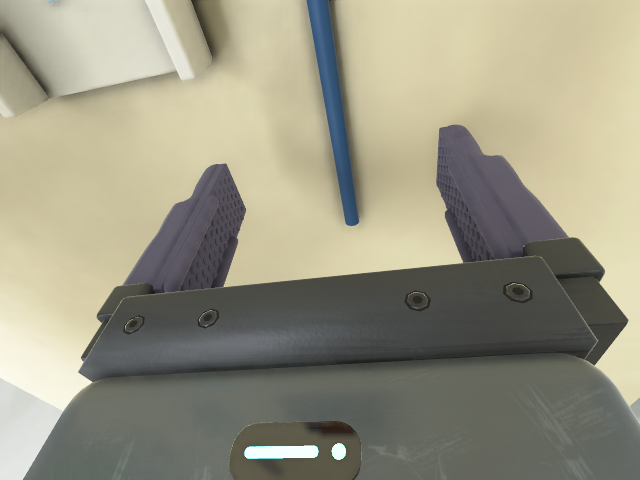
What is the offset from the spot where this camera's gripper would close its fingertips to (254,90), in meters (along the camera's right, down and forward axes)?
(-0.042, -0.051, 0.026)

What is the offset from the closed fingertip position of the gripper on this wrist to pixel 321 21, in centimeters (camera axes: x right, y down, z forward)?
(-0.5, -6.8, -0.5)

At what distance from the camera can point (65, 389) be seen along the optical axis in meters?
0.471

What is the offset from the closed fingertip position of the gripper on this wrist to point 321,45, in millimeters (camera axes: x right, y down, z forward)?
(-5, -61, 2)

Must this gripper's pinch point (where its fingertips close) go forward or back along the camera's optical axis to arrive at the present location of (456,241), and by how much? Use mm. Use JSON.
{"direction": "back", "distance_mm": 34}

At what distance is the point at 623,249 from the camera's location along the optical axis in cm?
24.4

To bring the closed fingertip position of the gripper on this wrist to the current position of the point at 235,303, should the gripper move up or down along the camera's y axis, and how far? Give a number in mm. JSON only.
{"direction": "down", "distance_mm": 45}

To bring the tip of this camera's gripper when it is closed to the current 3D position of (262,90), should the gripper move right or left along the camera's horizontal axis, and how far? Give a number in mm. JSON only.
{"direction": "left", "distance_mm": 38}

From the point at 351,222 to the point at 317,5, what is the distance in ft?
0.412

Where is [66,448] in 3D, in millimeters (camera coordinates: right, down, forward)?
(-42, 34, 52)

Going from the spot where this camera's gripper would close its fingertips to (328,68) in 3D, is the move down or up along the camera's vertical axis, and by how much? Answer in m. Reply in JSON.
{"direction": "up", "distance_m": 0.054}

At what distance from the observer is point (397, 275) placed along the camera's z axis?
66 mm

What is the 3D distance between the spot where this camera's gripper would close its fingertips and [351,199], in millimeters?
63

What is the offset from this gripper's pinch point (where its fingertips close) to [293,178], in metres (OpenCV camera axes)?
(-0.023, -0.010, 0.063)

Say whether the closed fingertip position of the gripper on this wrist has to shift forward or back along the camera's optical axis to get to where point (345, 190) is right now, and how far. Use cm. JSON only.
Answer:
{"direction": "forward", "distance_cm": 5.6}

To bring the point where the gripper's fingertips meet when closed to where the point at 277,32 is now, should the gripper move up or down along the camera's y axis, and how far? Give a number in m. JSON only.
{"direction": "up", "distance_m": 0.071}

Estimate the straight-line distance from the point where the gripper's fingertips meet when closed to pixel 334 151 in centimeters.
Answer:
4.5

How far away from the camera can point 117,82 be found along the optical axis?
6.65 inches
